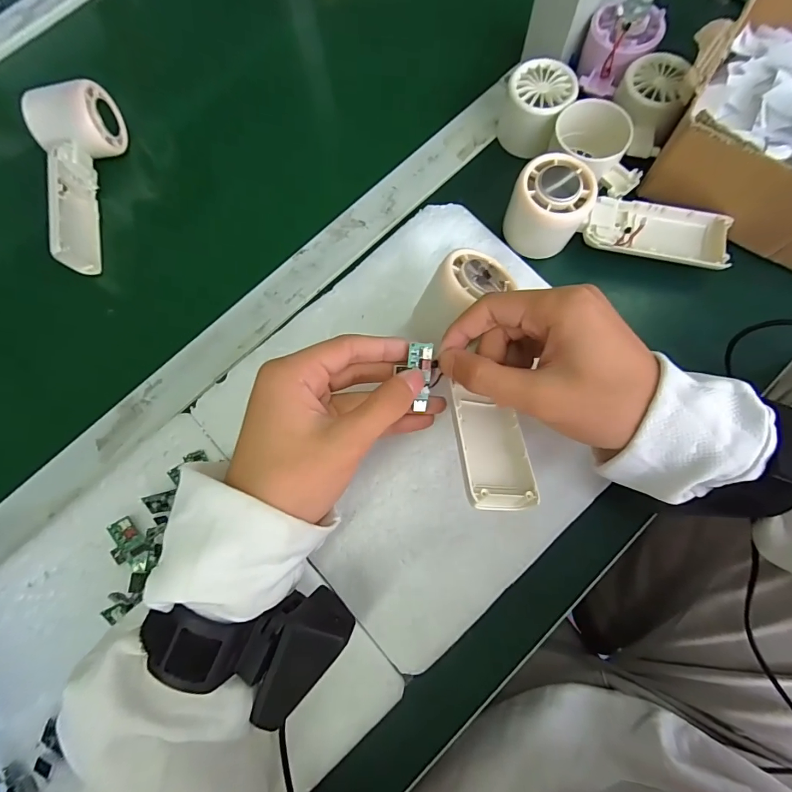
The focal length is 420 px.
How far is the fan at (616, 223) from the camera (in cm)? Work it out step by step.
Opposite edges: (507, 206), (732, 219)
Real span ≈ 17.0 cm
Span in pixels = √((732 - 507)² + (219 - 206)²) = 225 px
Distance from the camera = focal length × real span / span in pixels = 420 × 17.0 / 225 = 31.7 cm
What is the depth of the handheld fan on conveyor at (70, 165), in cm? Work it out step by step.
Opposite edges: (61, 83), (100, 274)
Real span ≈ 16.9 cm
Span in pixels = √((100 - 61)² + (274 - 83)²) = 195 px
Distance from the camera = focal length × real span / span in pixels = 420 × 16.9 / 195 = 36.4 cm
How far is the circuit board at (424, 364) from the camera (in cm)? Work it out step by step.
Opposite edges: (420, 342), (416, 413)
Real span ≈ 4.2 cm
Span in pixels = √((420 - 416)² + (413 - 342)²) = 71 px
Distance from the camera = focal length × real span / span in pixels = 420 × 4.2 / 71 = 24.8 cm
